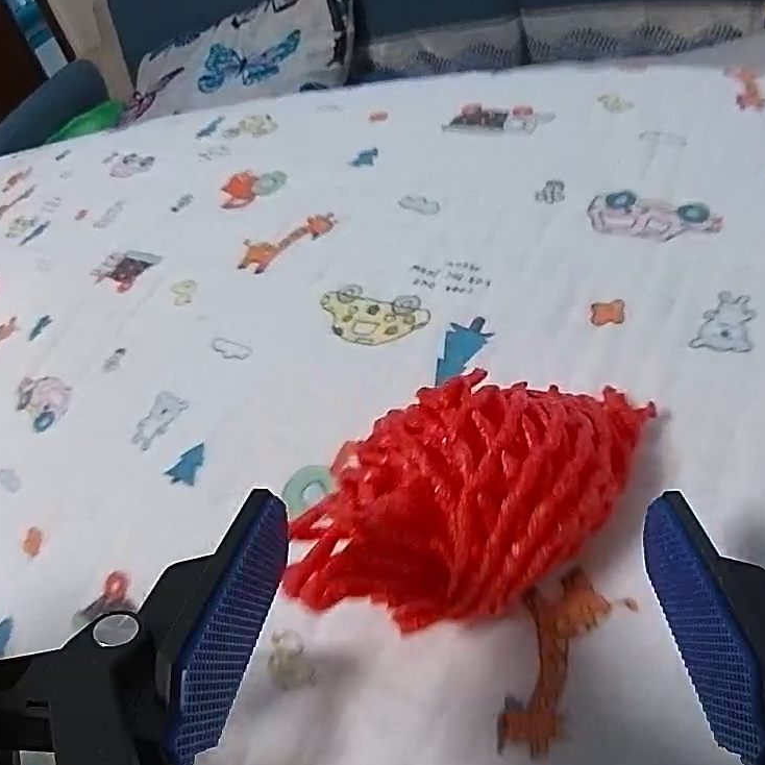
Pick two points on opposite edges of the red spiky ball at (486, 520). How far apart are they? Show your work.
True span: about 5.0 cm
Edge pixels: (401, 409), (534, 583)
Span in the image = sqrt((534 - 401)^2 + (583 - 409)^2) = 219 px
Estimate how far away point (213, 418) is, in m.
0.23
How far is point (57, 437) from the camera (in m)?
0.24
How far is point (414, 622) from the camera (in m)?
0.14
